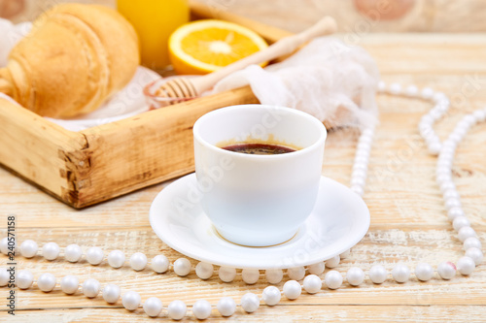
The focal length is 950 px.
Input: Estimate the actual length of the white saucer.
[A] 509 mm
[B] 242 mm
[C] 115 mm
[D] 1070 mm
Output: C
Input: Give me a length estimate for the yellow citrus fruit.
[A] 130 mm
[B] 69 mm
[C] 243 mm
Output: B
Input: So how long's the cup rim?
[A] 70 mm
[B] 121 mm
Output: A
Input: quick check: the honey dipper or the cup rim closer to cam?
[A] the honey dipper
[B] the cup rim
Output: B
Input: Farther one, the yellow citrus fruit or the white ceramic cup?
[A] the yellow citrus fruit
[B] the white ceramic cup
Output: A
